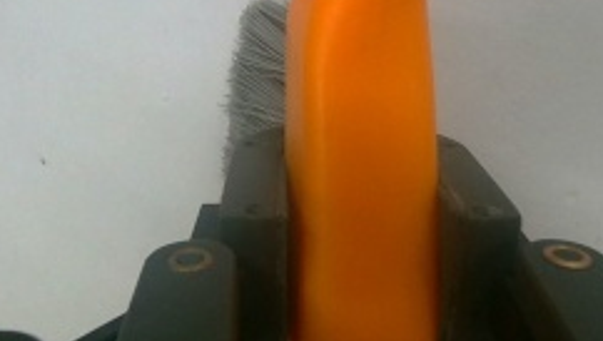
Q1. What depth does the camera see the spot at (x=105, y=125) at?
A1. 6.4 in

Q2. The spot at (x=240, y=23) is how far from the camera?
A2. 5.9 in

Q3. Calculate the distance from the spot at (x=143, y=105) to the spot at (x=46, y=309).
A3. 2.7 in

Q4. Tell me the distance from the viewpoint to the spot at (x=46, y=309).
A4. 6.4 in

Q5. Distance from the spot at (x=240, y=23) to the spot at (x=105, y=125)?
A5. 2.0 in

